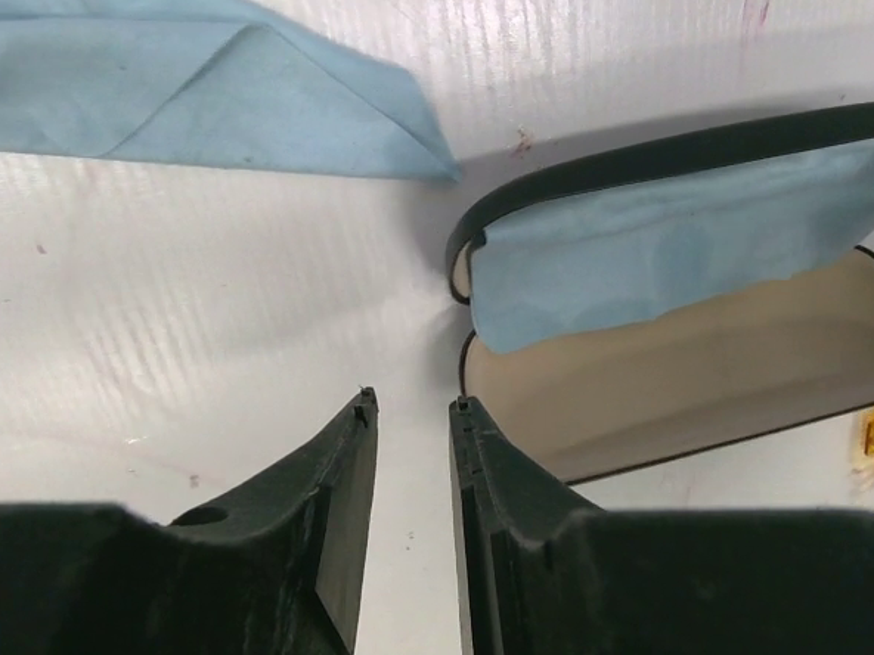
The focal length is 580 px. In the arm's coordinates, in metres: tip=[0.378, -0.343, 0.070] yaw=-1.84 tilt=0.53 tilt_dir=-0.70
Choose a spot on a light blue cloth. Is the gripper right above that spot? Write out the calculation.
Light blue cloth: at (158, 68)
Going straight down, the gripper lands at: (388, 334)
Offset right in the picture ≈ -0.056 m
Offset up in the picture ≈ 0.082 m
Picture right, in the arm's axes = (cos(yaw), sin(yaw)) = (cos(-1.84), sin(-1.84)) = (-0.266, -0.964)
Picture up, in the arm's axes = (-sin(yaw), cos(yaw)) = (0.964, -0.266)
Move = offset right × picture right + offset up × picture up = -0.056 × (-0.266, -0.964) + 0.082 × (0.964, -0.266) = (0.094, 0.032) m
Target = tip + move = (0.378, -0.343) + (0.094, 0.032) = (0.472, -0.311) m
Length of the move = √(0.094² + 0.032²) = 0.099 m
Lined up (within 0.02 m)? 0.099 ≥ 0.02, so no
